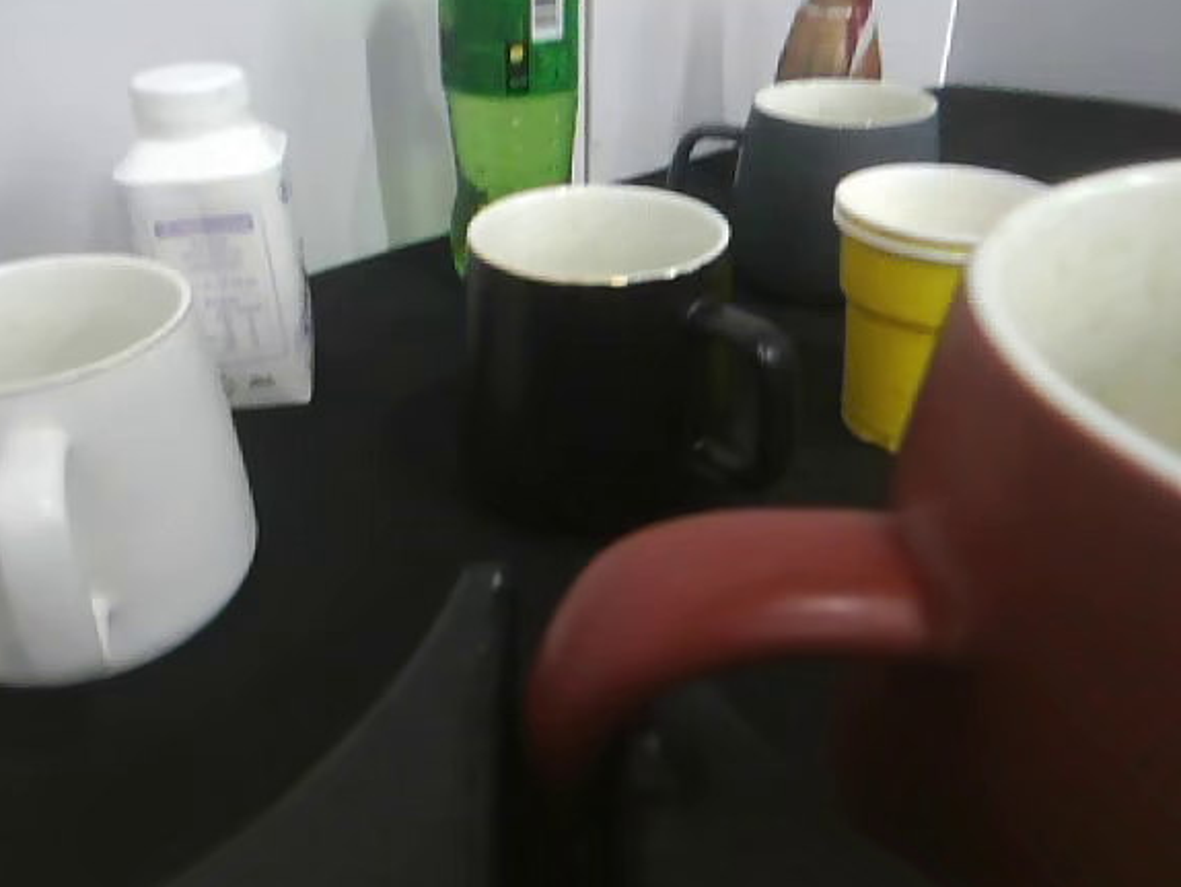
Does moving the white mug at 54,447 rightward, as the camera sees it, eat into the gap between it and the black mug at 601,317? yes
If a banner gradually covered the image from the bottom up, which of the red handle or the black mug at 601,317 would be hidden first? the red handle
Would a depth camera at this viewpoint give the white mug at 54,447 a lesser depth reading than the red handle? no
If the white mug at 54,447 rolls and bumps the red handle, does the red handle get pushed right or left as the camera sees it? right
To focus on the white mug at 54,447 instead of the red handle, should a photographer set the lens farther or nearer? farther
